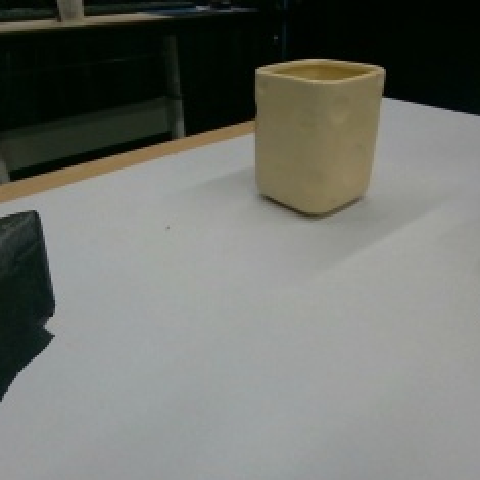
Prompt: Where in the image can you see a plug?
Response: Plug not found.

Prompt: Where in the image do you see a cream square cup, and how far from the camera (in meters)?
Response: <321, 131>, 0.325 m

